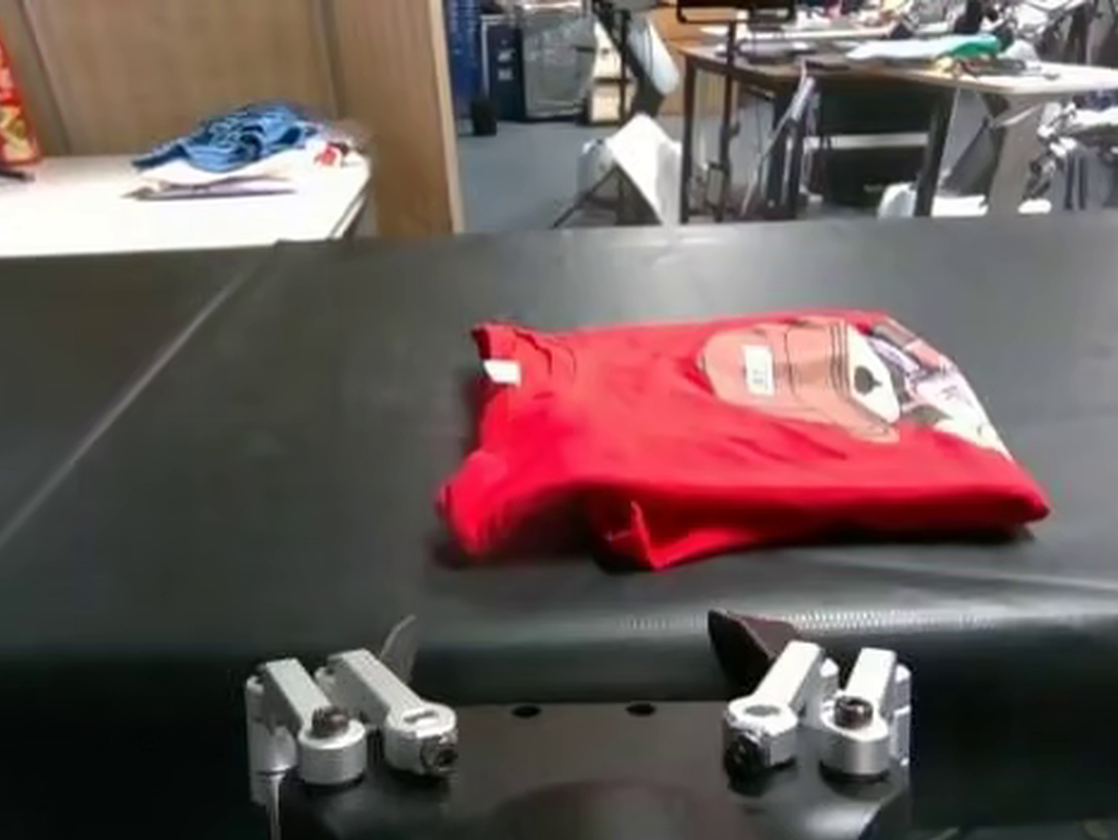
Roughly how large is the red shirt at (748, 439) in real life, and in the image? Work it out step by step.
Actual size: about 25.7 cm
Endpoints: (476, 450), (991, 430)
Size in pixels = sqrt((991 - 476)^2 + (450 - 430)^2) = 515 px
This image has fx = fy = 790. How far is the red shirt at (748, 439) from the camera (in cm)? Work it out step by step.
Distance from the camera = focal length * actual size / size in pixels = 790 * 25.7 / 515 = 39.4 cm
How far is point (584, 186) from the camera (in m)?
4.01
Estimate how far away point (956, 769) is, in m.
0.31
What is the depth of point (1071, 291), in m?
0.61
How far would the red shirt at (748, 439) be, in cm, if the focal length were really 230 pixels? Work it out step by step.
Distance from the camera = focal length * actual size / size in pixels = 230 * 25.7 / 515 = 11.5 cm
